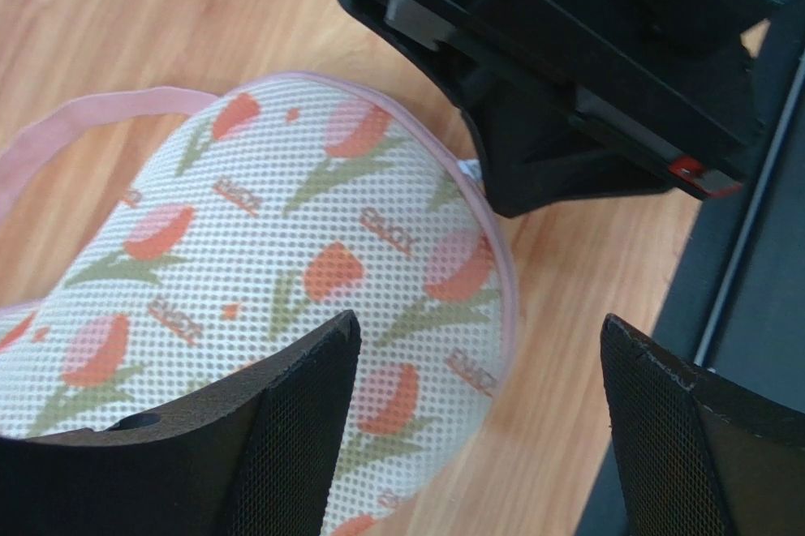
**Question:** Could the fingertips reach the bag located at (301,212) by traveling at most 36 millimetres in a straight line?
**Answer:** no

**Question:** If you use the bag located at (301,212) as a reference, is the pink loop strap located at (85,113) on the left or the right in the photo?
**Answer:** left

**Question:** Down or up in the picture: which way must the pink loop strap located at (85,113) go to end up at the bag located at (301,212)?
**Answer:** down

